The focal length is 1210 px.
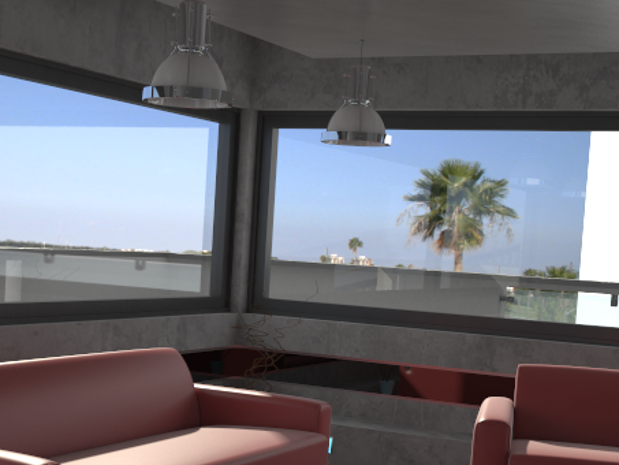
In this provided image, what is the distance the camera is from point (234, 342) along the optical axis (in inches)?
351

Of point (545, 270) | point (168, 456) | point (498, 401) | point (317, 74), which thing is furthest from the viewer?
point (317, 74)

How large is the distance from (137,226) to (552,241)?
2.75 m

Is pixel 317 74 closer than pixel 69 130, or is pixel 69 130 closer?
pixel 69 130

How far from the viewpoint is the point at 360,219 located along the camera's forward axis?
8765mm

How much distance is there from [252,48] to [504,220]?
7.31 feet

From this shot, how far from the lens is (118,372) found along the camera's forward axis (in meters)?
6.13

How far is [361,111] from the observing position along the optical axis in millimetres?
6666

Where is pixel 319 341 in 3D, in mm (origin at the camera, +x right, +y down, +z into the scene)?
(68, 779, 8660)

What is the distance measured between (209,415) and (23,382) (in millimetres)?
1502

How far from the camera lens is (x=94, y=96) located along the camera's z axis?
7461mm

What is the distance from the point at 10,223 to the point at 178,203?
5.92ft

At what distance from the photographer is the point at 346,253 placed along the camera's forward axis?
8.80 metres

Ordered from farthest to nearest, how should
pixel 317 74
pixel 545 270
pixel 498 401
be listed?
pixel 317 74, pixel 545 270, pixel 498 401

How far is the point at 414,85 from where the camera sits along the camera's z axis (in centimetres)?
842

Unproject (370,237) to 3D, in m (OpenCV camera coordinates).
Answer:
(0.44, 0.04, 8.72)

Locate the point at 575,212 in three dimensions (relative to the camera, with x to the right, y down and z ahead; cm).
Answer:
(174, -12, 811)

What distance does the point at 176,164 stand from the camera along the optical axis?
329 inches

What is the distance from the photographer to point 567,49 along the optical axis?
679 cm

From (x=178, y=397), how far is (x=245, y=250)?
8.44ft

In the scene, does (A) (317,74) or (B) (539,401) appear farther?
(A) (317,74)

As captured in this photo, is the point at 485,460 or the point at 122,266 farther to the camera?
the point at 122,266

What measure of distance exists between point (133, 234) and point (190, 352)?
38.6 inches
